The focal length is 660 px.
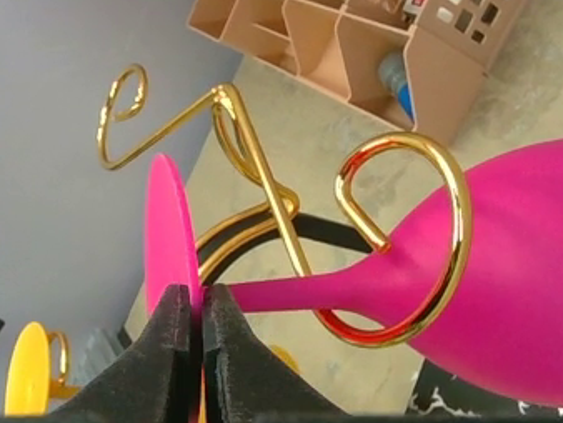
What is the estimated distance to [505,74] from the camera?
509 mm

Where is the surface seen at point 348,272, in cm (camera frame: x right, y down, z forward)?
(1.7, 1.6, 17.8)

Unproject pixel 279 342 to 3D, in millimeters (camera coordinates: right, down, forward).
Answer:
(-4, 124, 623)

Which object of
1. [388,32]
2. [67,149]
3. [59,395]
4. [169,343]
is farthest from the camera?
[67,149]

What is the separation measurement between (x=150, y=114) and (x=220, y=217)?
0.16m

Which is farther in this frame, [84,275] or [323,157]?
[84,275]

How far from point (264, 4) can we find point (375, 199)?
23.2 centimetres

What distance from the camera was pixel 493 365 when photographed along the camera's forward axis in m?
0.18

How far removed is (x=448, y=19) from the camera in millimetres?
479

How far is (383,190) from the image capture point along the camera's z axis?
1.866 ft

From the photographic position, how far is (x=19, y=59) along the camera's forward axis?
68.4 centimetres

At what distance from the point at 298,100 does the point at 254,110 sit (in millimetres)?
74

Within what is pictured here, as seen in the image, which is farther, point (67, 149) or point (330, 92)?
point (67, 149)

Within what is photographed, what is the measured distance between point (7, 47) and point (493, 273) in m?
0.64

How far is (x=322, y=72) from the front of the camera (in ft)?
2.06

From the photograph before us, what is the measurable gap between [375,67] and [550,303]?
16.47 inches

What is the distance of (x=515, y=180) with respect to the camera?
0.585 ft

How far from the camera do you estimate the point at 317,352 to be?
582 millimetres

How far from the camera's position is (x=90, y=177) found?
783 mm

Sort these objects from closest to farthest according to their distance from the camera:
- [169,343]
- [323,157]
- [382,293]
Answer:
[169,343] < [382,293] < [323,157]

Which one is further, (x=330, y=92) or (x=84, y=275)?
(x=84, y=275)

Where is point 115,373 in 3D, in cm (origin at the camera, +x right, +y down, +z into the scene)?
(-2.3, 2.3, 9.0)

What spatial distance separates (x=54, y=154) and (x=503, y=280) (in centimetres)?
66.7
